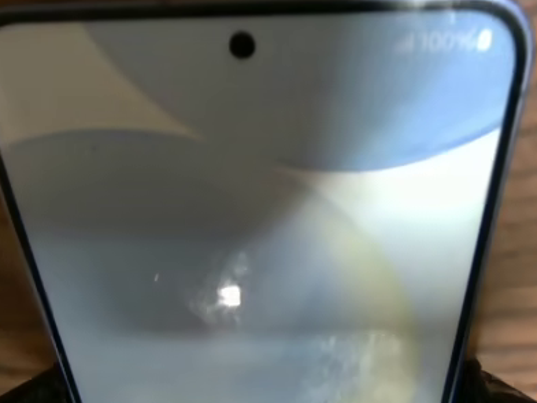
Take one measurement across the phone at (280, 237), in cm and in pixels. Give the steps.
Real size: about 8.0 cm
Edge pixels: (23, 244), (490, 232)
Size in pixels = sqrt((490 - 23)^2 + (244 - 232)^2) = 467 px
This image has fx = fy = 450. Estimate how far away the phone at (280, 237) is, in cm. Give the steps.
Depth = focal length * real size / size in pixels = 450 * 8.0 / 467 = 7.7 cm
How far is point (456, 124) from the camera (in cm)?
6.6
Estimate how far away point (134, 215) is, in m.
0.07
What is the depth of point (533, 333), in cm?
9.3
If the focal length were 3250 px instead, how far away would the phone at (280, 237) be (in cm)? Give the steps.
Depth = focal length * real size / size in pixels = 3250 * 8.0 / 467 = 55.7 cm
